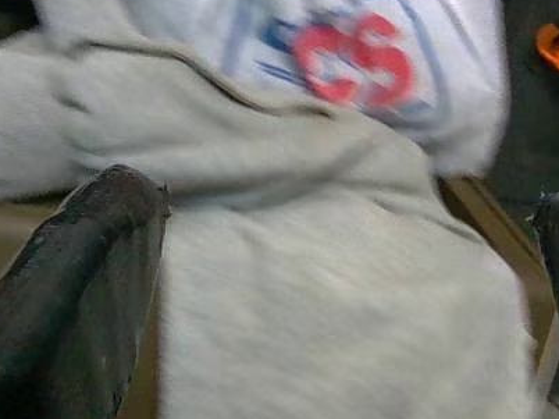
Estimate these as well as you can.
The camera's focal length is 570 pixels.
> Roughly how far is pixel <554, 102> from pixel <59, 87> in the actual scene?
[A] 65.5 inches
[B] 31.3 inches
[B]
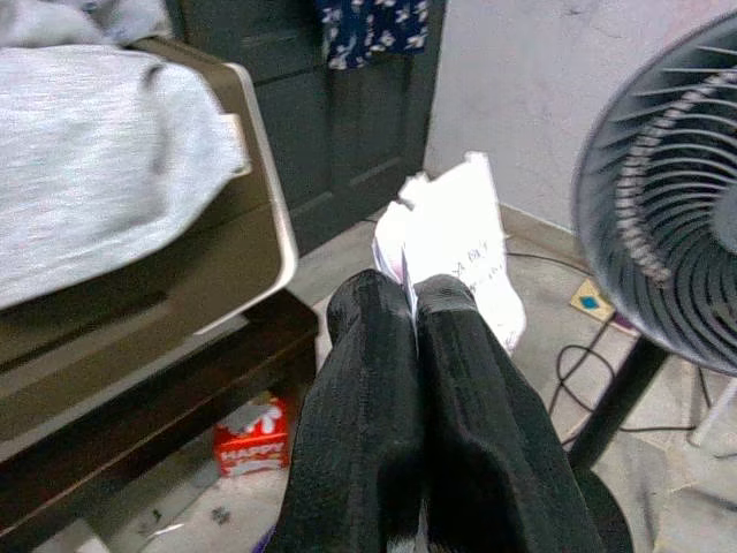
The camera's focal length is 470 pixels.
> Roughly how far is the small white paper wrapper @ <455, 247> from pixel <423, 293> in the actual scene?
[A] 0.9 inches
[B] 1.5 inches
[A]
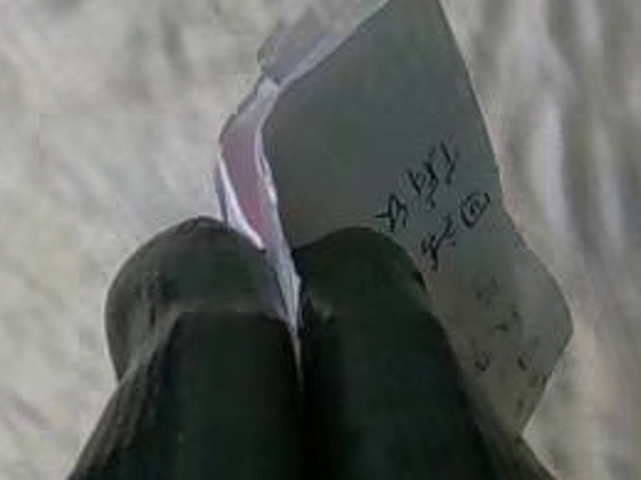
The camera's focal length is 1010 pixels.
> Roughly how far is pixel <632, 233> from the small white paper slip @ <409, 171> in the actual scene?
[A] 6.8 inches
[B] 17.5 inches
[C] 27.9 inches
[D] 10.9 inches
[D]
